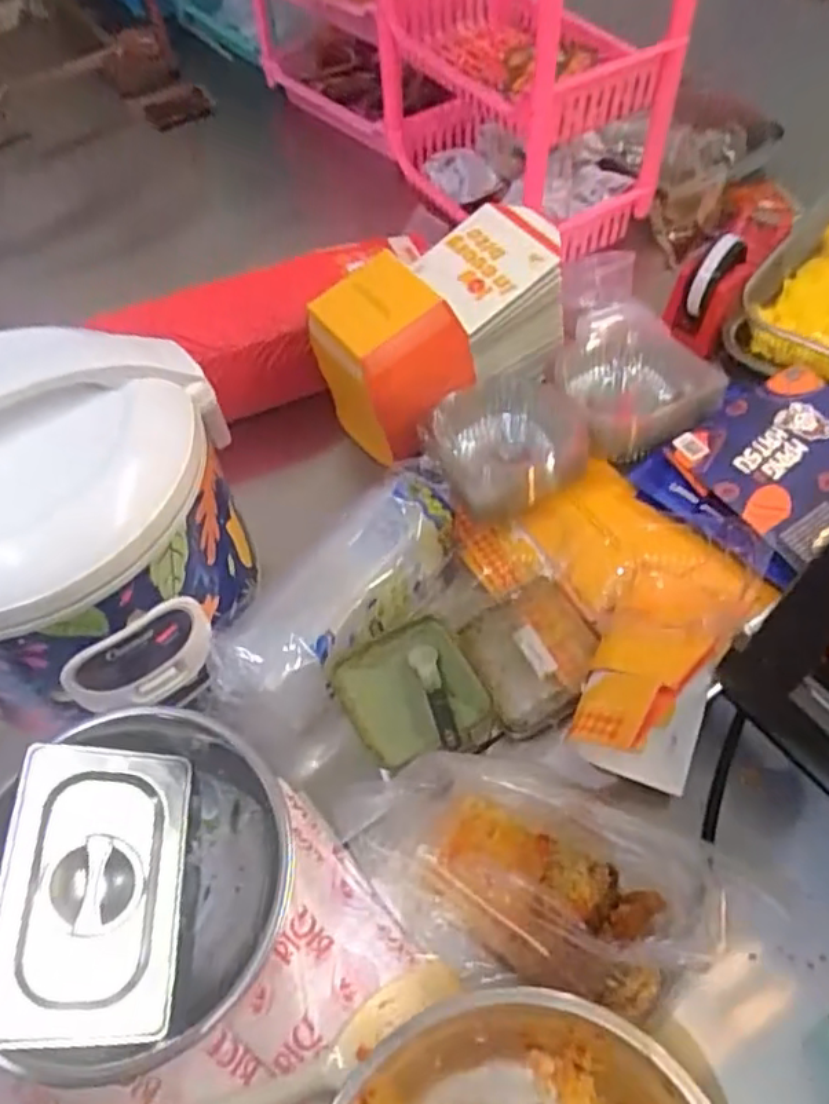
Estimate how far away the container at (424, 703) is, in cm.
58.5
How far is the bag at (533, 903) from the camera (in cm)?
50.2
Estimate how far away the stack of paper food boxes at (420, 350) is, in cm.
72.9
